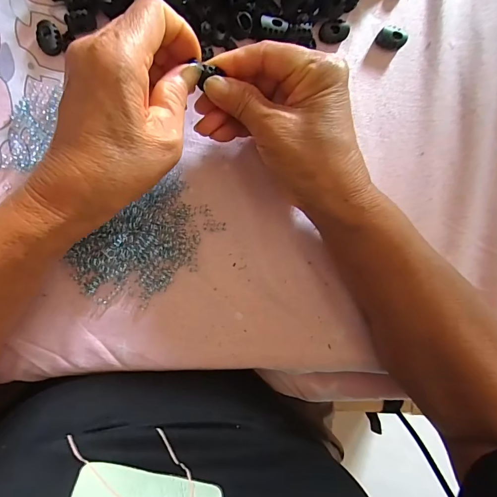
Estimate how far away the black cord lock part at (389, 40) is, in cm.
28.6
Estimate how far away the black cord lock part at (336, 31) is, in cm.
28.3
